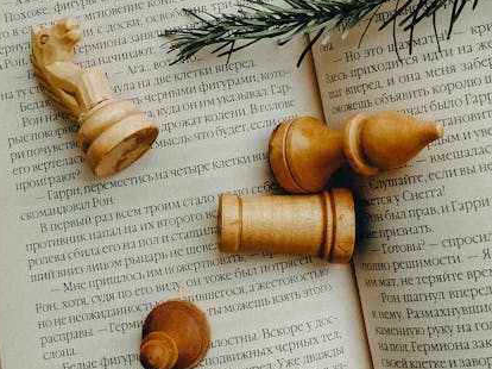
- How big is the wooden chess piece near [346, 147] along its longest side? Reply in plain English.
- I'd say 5.7 centimeters.
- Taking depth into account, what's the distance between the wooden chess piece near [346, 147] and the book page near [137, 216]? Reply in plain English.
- Somewhere around 7.5 centimeters.
